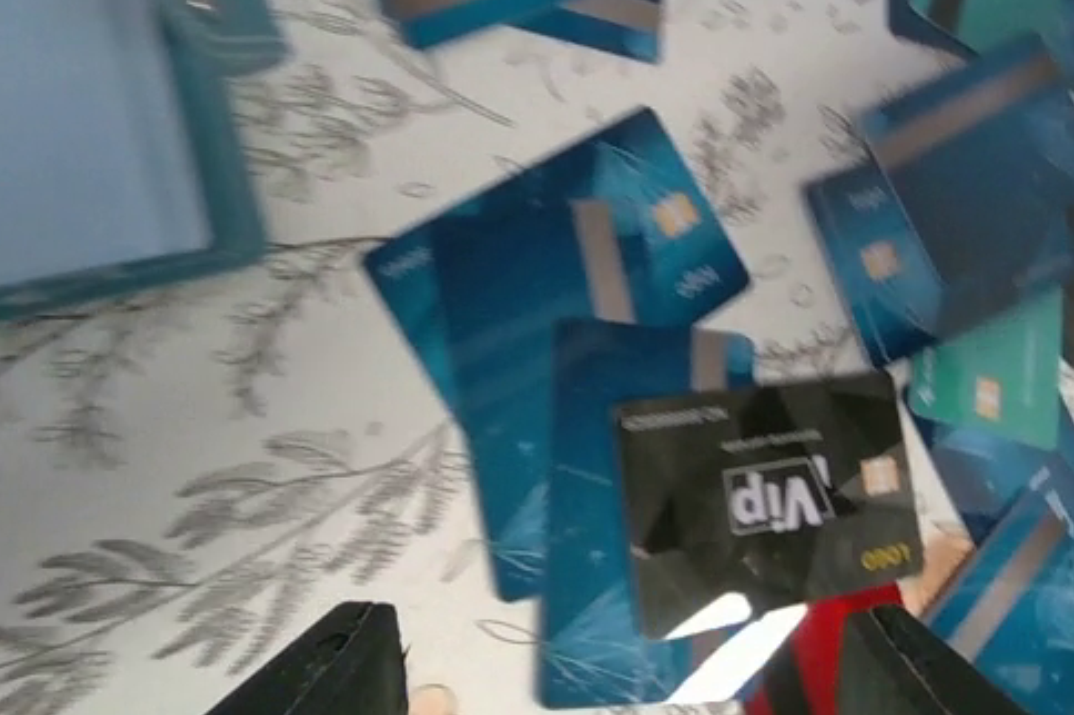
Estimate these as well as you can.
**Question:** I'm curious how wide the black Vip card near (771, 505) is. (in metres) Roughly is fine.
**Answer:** I'd estimate 0.05 m.

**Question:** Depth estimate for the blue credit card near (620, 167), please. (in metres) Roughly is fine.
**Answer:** 0.24 m, roughly.

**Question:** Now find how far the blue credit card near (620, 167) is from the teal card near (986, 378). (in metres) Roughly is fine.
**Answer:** Estimated: 0.12 m.

